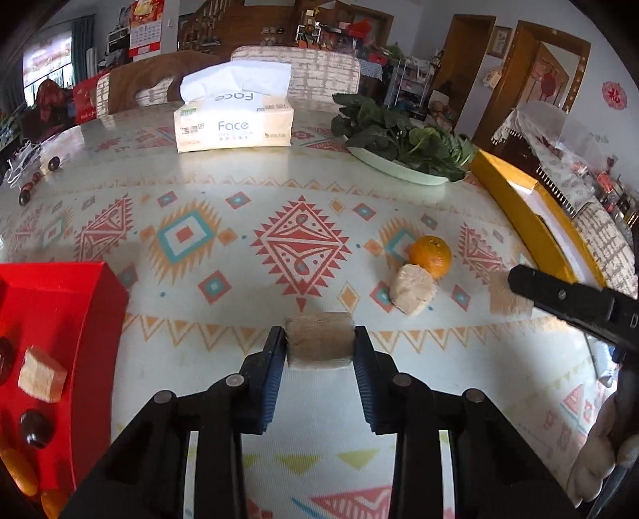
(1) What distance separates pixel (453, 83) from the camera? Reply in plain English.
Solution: Pixel (453, 83) lies at roughly 228.8 centimetres from the camera.
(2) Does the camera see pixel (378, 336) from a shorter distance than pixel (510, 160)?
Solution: Yes
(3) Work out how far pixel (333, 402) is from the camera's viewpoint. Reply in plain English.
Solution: Along the camera's viewing axis, pixel (333, 402) is 11.7 centimetres out.
